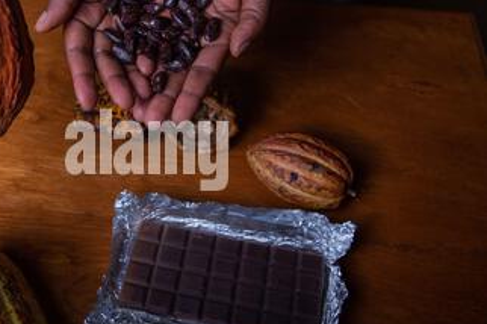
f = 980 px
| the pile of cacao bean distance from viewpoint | 35.0 inches |
